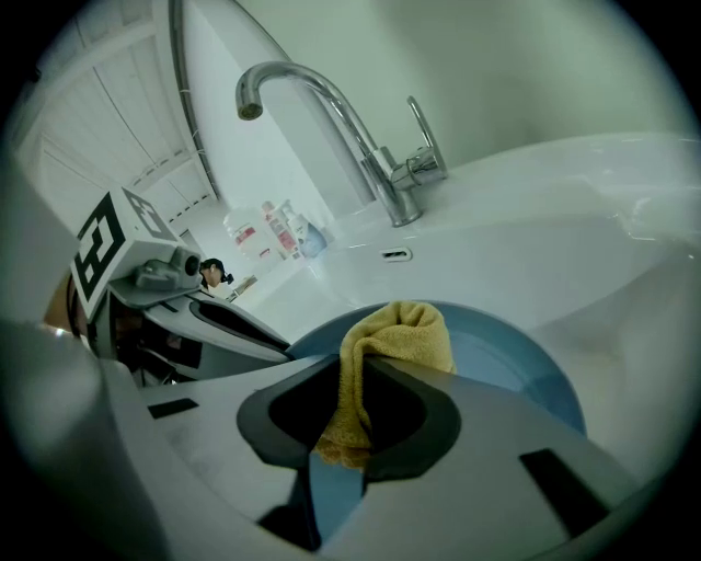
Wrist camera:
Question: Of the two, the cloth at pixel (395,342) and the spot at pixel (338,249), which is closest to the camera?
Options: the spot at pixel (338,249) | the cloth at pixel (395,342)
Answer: the cloth at pixel (395,342)

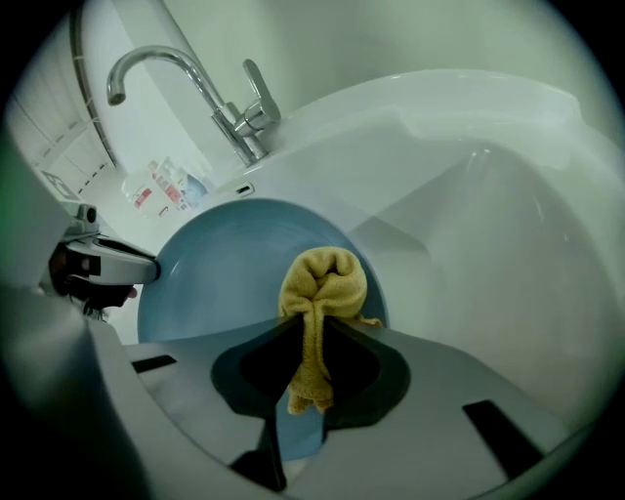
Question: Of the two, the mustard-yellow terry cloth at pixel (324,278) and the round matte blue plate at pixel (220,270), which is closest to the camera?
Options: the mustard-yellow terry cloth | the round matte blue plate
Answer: the mustard-yellow terry cloth

